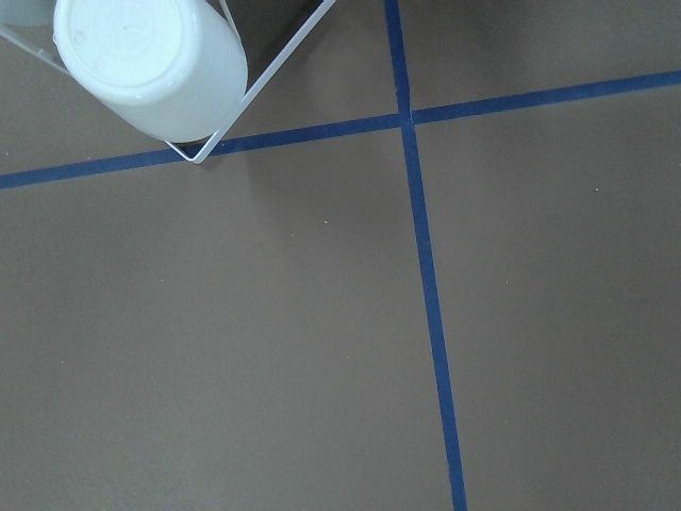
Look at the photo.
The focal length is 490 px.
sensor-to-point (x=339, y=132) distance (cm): 36.5
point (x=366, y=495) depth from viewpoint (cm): 37.9
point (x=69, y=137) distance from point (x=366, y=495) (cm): 35.2
